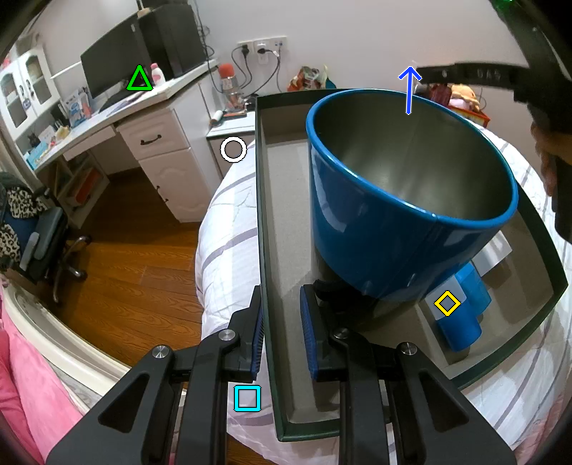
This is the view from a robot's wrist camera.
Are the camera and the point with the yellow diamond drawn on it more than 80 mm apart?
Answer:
Yes.
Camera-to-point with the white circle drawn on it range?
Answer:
About 921 mm from the camera.
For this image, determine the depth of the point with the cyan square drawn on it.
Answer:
That's 109 mm.
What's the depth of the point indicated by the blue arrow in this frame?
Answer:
Roughly 733 mm from the viewpoint.
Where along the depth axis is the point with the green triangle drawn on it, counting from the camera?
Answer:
792 mm from the camera.
